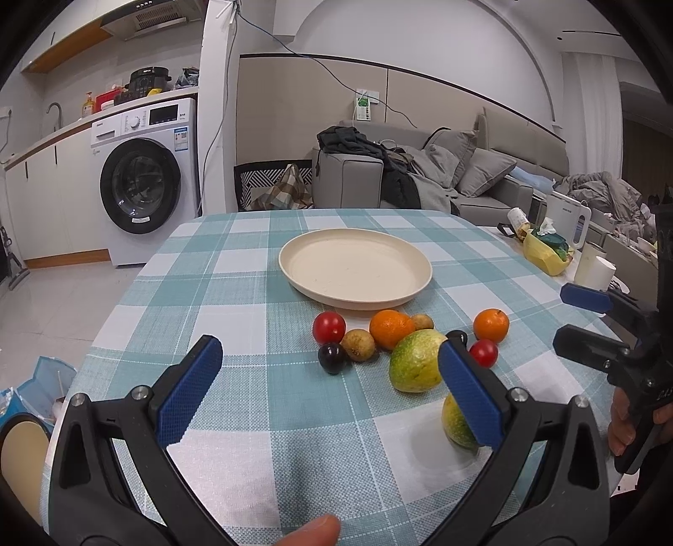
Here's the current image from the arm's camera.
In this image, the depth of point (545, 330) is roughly 9.1 in.
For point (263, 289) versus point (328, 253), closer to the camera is point (263, 289).
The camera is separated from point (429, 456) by 5.1 in.
